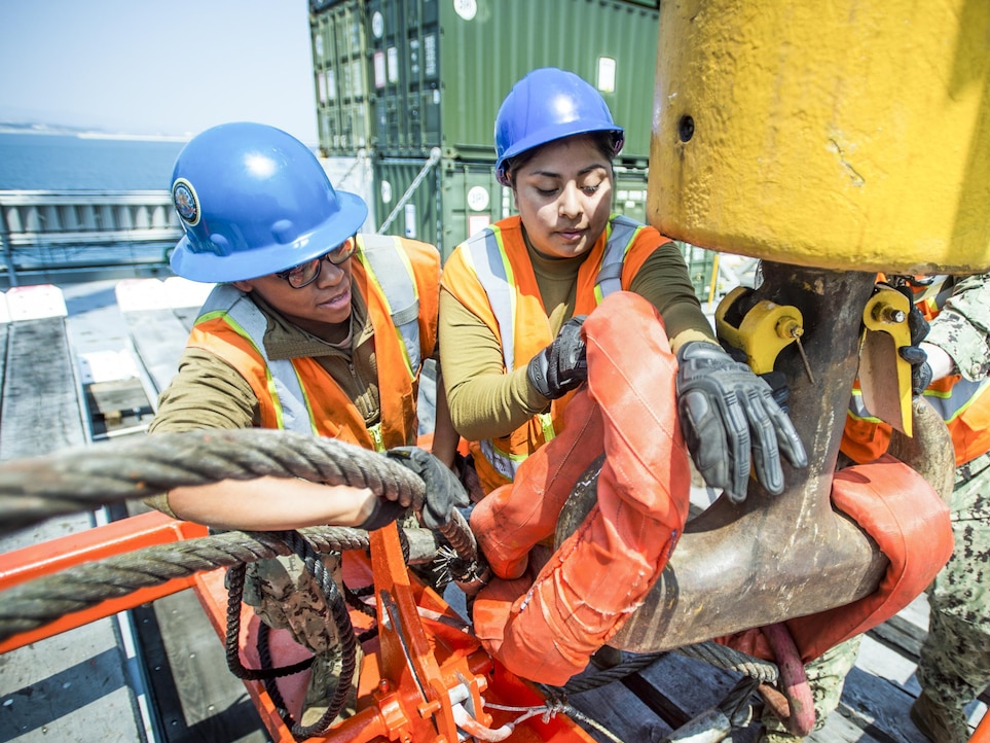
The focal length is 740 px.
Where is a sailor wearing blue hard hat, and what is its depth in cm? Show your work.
Pixel: (302, 364)
Edges: (266, 127), (346, 713)
Apparent size = sqrt((346 - 266)^2 + (713 - 127)^2) = 591 px
True size: about 103.2 cm
Distance = focal length * true size / apparent size = 740 * 103.2 / 591 = 129.2 cm
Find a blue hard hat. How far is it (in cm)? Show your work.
Pixel: (254, 205)
Edges: (174, 201), (368, 210)
Apparent size = sqrt((368 - 174)^2 + (210 - 201)^2) = 194 px
True size: about 33.0 cm
Distance = focal length * true size / apparent size = 740 * 33.0 / 194 = 125.9 cm
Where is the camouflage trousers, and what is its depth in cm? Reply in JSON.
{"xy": [964, 584], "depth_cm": 158.6}
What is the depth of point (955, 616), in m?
1.604
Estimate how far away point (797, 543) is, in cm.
93.1
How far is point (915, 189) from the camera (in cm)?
70.3
